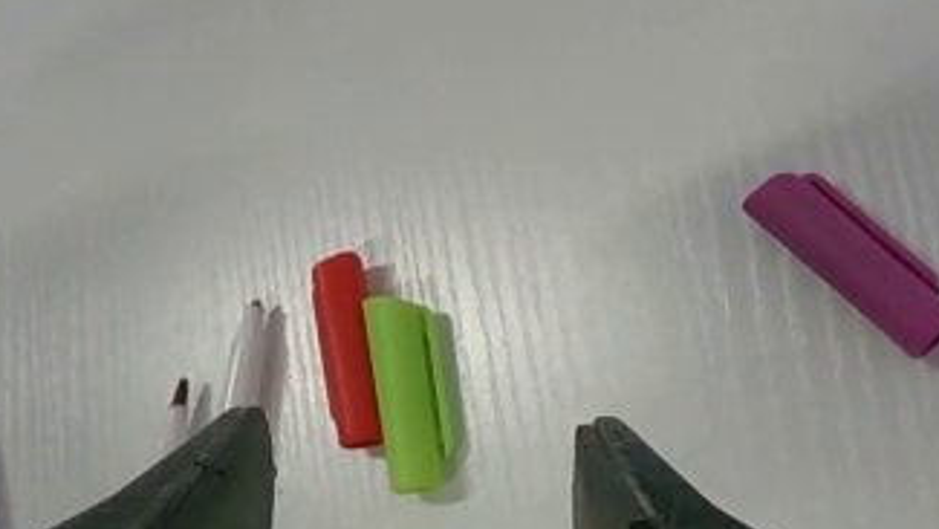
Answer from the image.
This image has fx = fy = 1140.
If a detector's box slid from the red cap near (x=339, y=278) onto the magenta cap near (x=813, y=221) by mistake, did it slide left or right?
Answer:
right
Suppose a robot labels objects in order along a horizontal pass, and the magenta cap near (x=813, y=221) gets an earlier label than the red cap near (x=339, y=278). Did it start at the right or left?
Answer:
right
